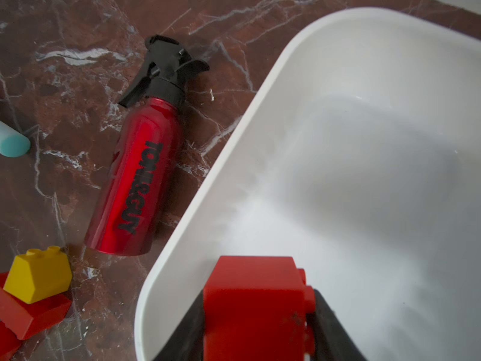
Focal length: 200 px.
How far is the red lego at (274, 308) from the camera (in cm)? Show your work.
Physical span ≈ 4.2 cm
Endpoints: (203, 308), (314, 309)
Apparent span = √((314 − 203)² + (309 − 308)²) = 111 px
Distance from the camera = focal length × physical span ÷ apparent span = 200 × 4.2 ÷ 111 = 7.6 cm
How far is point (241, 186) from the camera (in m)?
0.159
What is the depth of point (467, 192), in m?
0.142
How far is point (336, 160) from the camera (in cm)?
17.0
